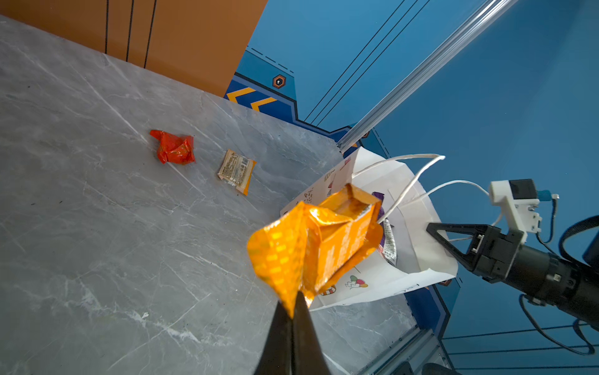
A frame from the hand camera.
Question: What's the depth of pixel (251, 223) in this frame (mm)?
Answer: Maybe 471mm.

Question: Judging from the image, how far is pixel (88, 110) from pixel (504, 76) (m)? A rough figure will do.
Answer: Close to 1.03m.

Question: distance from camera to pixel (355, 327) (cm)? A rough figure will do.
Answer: 50cm, roughly.

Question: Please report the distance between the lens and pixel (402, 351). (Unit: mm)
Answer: Somewhere near 558mm.

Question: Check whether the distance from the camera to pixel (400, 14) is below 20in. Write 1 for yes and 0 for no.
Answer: 0

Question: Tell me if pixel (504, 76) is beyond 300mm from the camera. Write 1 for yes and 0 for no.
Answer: 1

